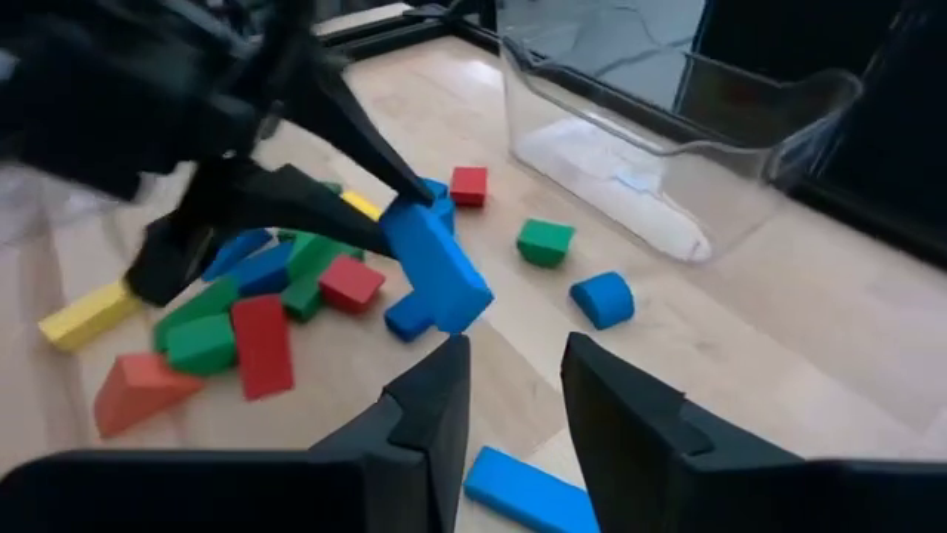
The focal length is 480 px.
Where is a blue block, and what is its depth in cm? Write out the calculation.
Location: (602, 296)
Endpoints: (582, 309), (629, 291)
Span in the image = √((629 - 582)² + (309 - 291)²) = 50 px
Physical span ≈ 3.4 cm
Distance = focal length × physical span / span in the image = 480 × 3.4 / 50 = 32.6 cm
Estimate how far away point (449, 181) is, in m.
0.46
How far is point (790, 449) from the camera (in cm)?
26.6
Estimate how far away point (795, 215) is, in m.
0.41
